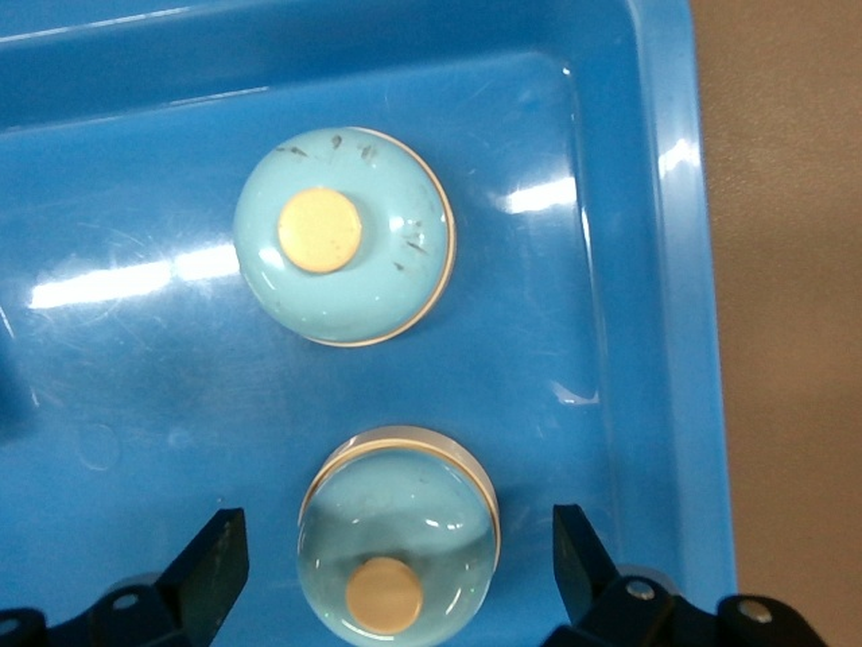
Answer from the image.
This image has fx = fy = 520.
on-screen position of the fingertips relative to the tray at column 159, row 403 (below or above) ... below
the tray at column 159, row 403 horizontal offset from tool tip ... 82 millimetres left
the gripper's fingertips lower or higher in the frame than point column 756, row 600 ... higher
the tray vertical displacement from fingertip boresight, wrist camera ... 32 millimetres up
